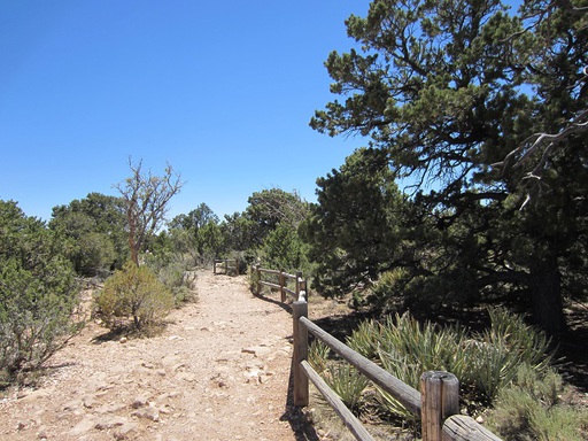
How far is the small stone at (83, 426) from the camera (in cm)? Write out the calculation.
Endpoints: (70, 435), (93, 420)
True size ≈ 28.5 cm
Size in the image = √((93 − 70)² + (435 − 420)²) = 27 px
Focal length ≈ 390 px
Distance from the camera = focal length × true size ÷ size in the image = 390 × 28.5 ÷ 27 = 411.7 cm
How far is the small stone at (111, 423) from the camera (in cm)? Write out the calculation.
Endpoints: (94, 426), (126, 419)
True size ≈ 35.6 cm
Size in the image = √((126 − 94)² + (426 − 419)²) = 33 px
Distance from the camera = focal length × true size ÷ size in the image = 390 × 35.6 ÷ 33 = 420.7 cm
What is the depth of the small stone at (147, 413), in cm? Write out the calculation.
Endpoints: (132, 412), (159, 418)
True size ≈ 30.9 cm
Size in the image = √((159 − 132)² + (418 − 412)²) = 28 px
Distance from the camera = focal length × true size ÷ size in the image = 390 × 30.9 ÷ 28 = 430.4 cm
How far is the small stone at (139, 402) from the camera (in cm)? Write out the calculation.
Endpoints: (130, 405), (149, 398)
True size ≈ 23.2 cm
Size in the image = √((149 − 130)² + (405 − 398)²) = 20 px
Distance from the camera = focal length × true size ÷ size in the image = 390 × 23.2 ÷ 20 = 452.4 cm
